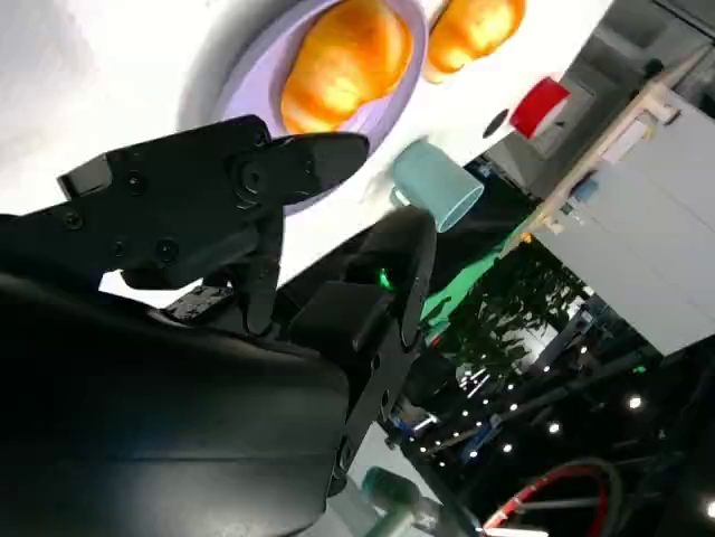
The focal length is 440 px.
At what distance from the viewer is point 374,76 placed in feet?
0.912

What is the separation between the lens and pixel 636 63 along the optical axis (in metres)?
1.866

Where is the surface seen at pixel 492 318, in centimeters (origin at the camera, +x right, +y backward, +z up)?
(124.7, -407.1, -42.3)

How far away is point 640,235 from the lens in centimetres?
220.6

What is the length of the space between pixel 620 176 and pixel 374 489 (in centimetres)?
182.1

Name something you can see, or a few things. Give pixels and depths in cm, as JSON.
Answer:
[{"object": "mug", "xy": [438, 185], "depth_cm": 51.6}, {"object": "plate", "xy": [240, 84], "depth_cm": 24.8}, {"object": "bread", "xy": [475, 31], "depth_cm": 35.8}]

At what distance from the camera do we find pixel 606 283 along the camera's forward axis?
2.531 meters

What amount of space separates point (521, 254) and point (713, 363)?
6.189ft

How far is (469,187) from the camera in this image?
51.5 centimetres

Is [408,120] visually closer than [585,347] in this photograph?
Yes

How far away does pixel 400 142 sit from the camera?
0.501 metres

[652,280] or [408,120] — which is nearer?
[408,120]

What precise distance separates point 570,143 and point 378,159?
1.864 metres

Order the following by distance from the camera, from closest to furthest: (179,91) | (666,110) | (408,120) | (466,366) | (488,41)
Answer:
(179,91) → (488,41) → (408,120) → (666,110) → (466,366)

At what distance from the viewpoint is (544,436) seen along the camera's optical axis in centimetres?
495.0

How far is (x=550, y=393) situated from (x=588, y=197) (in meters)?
3.470

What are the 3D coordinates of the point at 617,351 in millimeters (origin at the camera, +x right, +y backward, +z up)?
(2800, -4691, -855)

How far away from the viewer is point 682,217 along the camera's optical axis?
2026 millimetres
